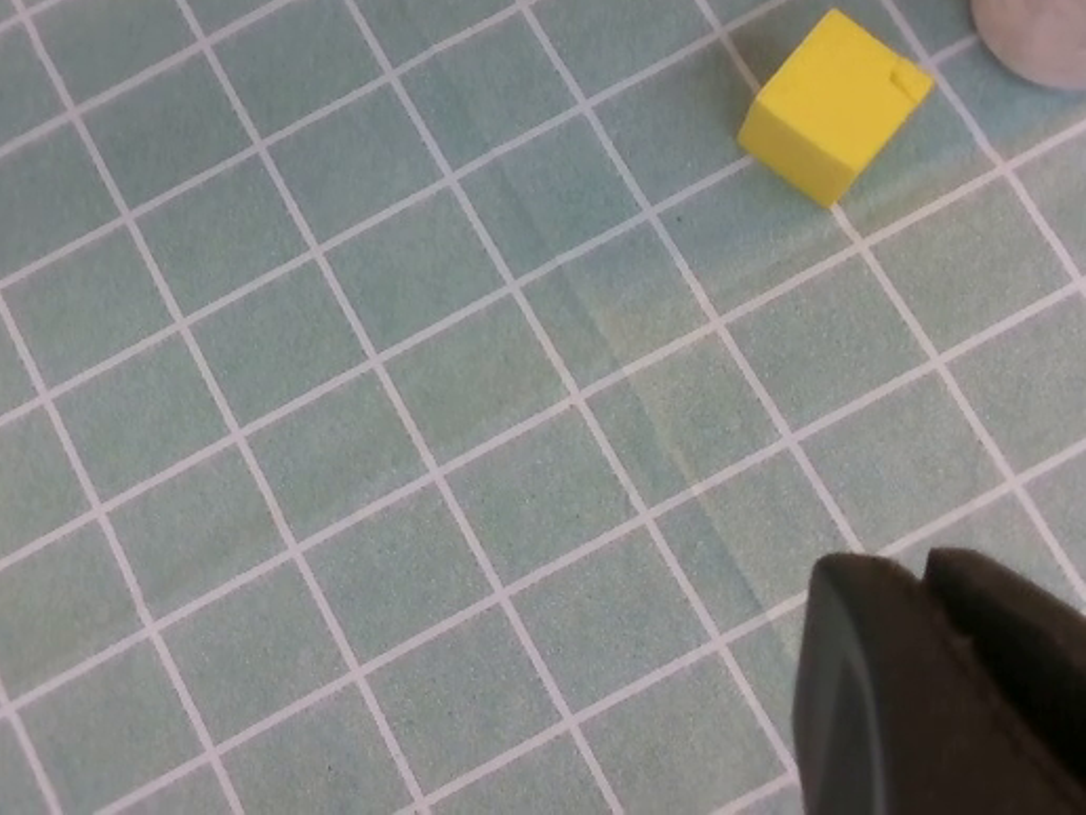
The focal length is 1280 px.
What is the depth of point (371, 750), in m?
0.368
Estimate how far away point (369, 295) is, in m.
0.396
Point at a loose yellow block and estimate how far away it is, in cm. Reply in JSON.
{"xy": [834, 104], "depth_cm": 35.7}
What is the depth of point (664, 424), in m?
0.379
